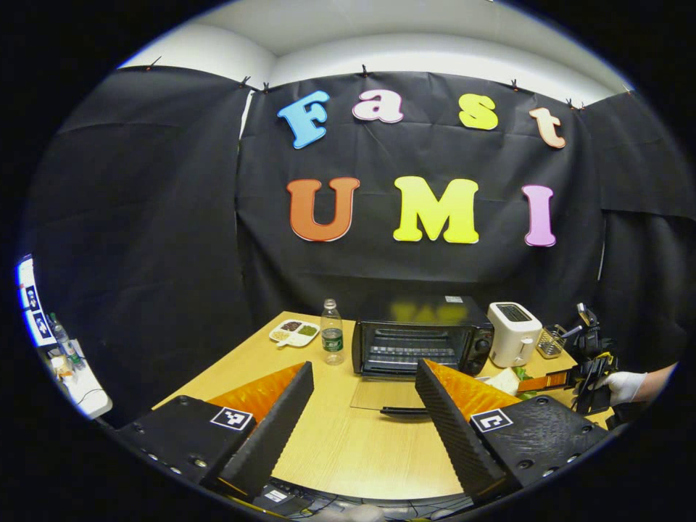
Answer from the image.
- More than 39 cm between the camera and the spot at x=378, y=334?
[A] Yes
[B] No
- A
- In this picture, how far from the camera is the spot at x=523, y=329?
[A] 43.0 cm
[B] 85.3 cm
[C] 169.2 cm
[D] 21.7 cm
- A
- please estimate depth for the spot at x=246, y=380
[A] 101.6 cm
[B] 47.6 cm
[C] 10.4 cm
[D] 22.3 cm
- B
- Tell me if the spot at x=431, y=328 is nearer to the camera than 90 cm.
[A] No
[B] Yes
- B
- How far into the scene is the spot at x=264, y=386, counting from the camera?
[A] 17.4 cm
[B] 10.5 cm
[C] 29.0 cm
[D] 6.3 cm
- B
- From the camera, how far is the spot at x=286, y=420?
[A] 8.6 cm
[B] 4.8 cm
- A
